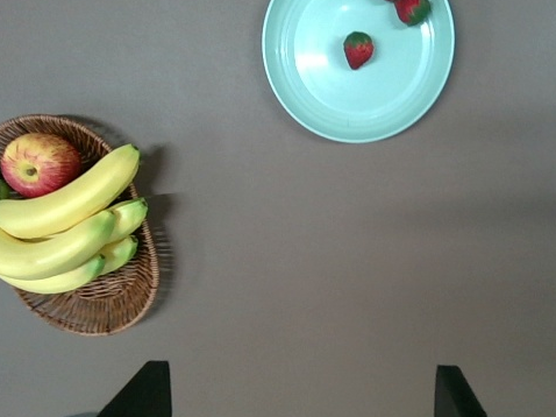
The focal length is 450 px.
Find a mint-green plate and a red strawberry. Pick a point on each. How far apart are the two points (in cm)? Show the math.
Mint-green plate: at (323, 0), depth ≈ 47.4 cm
Red strawberry: at (357, 46), depth ≈ 45.7 cm
Gap across the image ≈ 6.5 cm
Depth gap = 47.4 - 45.7 = 1.7 cm
Total distance = √(gap across the image² + depth gap²) = √(6.5² + 1.7²) = 6.7 cm
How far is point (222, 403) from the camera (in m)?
0.627
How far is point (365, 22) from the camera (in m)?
0.478
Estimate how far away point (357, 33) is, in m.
0.462
